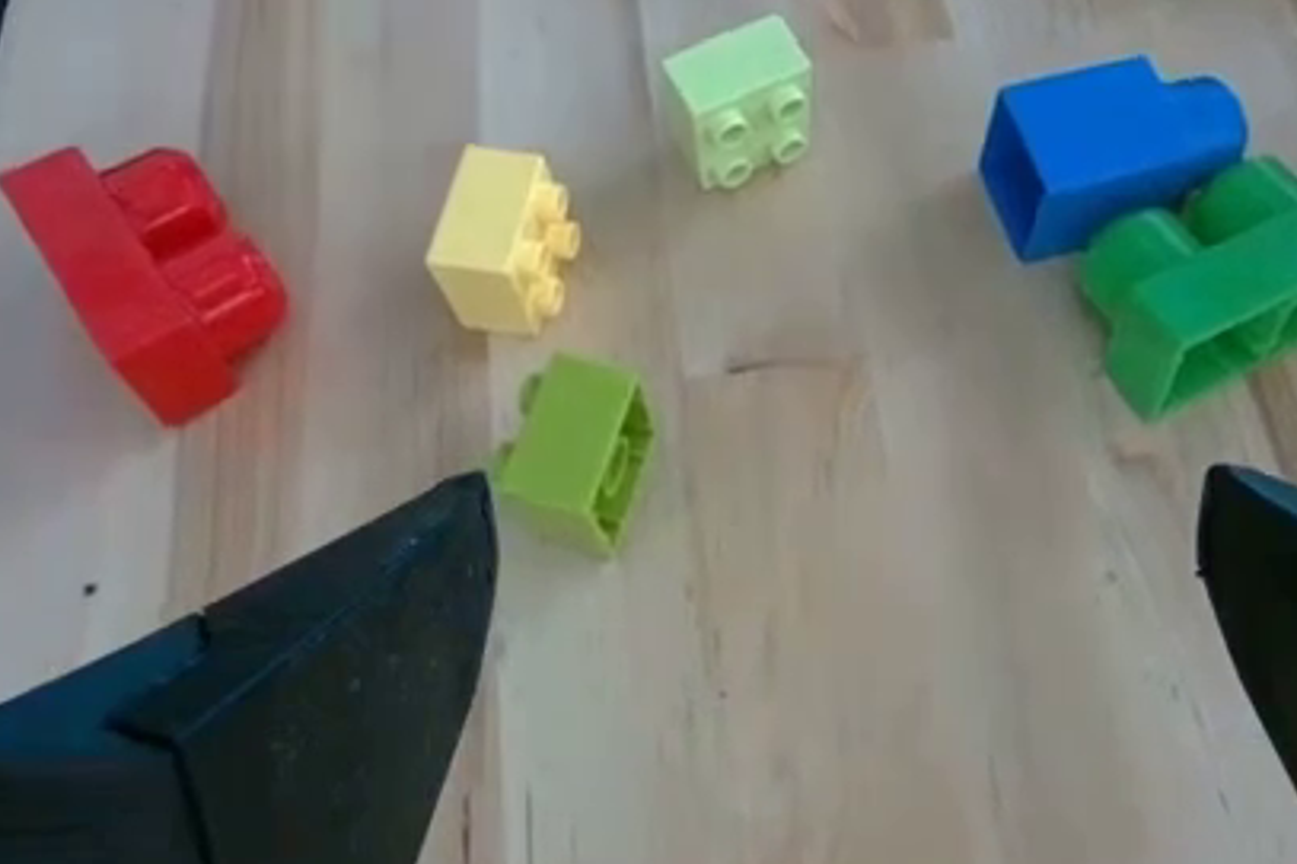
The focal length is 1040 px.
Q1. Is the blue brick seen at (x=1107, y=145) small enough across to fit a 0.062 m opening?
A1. yes

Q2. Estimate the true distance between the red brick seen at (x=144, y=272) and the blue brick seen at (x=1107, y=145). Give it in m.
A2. 0.218

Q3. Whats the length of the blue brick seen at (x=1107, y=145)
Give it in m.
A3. 0.062

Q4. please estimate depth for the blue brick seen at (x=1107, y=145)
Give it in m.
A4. 0.238

